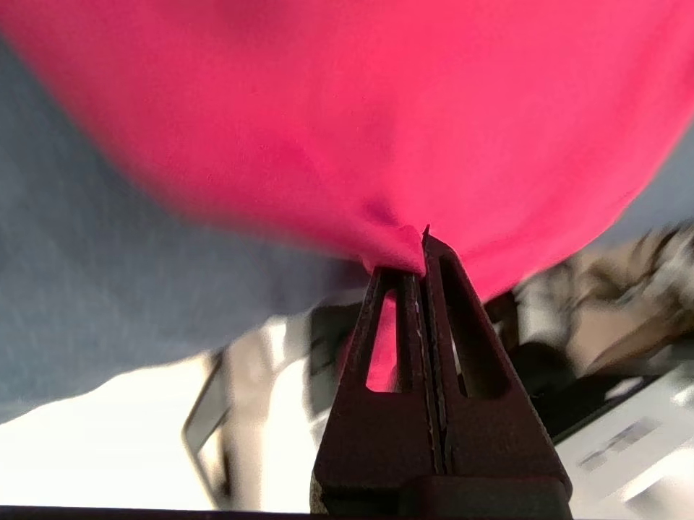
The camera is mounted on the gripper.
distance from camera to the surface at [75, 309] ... 10.7cm
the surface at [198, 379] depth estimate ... 52.1cm
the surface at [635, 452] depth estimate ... 29.7cm
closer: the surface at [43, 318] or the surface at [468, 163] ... the surface at [43, 318]
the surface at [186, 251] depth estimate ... 11.9cm
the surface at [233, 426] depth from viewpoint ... 52.4cm
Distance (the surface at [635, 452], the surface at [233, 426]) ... 39.3cm
